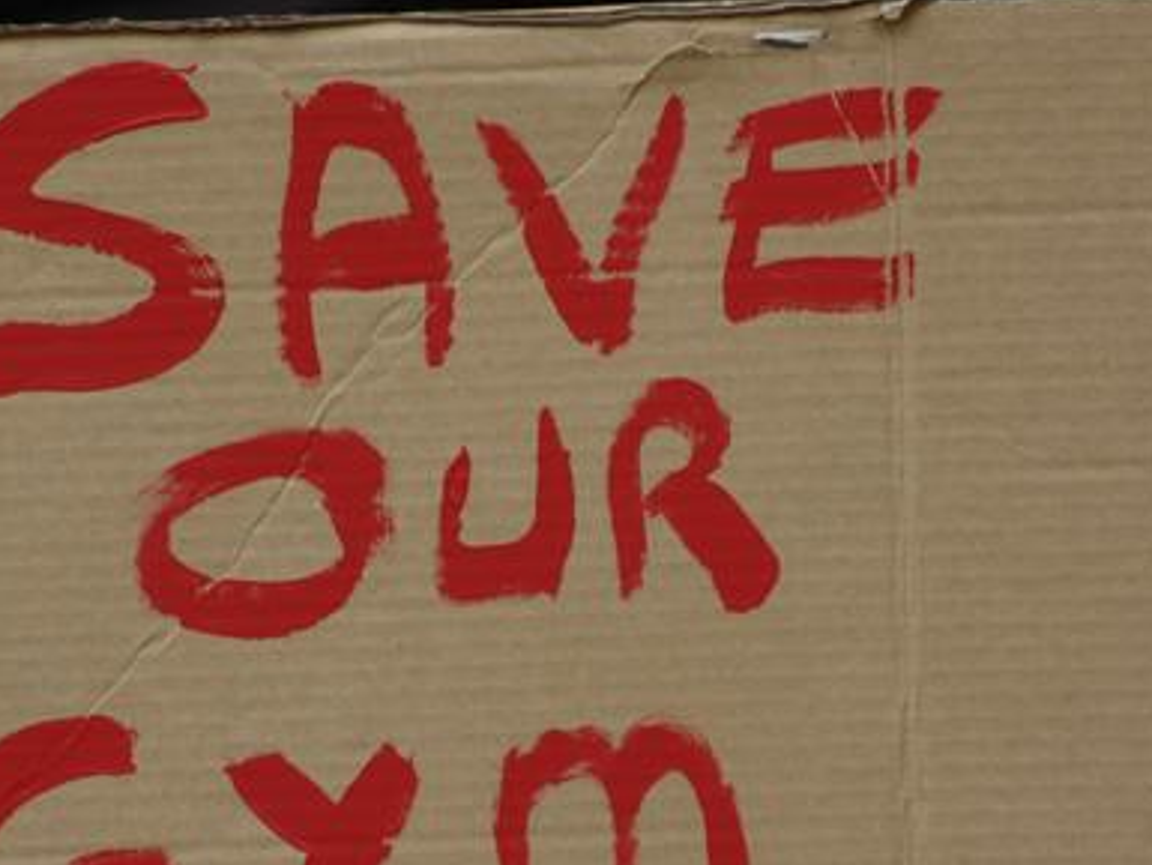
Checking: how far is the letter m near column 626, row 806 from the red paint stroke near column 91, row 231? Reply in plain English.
Straight-line distance, the letter m near column 626, row 806 to the red paint stroke near column 91, row 231: 19.7 centimeters.
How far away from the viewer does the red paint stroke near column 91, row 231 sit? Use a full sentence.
The estimated depth of the red paint stroke near column 91, row 231 from the camera is 93.6 centimeters.
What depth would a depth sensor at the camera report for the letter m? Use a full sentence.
The letter m lies at roughly 92.1 centimeters from the camera.
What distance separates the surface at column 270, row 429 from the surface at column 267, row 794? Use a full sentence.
distance from the surface at column 270, row 429 to the surface at column 267, row 794 is roughly 9.1 centimeters
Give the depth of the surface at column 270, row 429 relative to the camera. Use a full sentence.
Seen from the camera, the surface at column 270, row 429 lies at a depth of 93.1 centimeters.
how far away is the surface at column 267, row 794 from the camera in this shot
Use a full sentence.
Looking through the camera, the surface at column 267, row 794 is about 92.4 centimeters away.
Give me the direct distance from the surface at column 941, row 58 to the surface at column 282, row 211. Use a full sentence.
Taking depth into account, the surface at column 941, row 58 and the surface at column 282, row 211 are 17.0 centimeters apart.
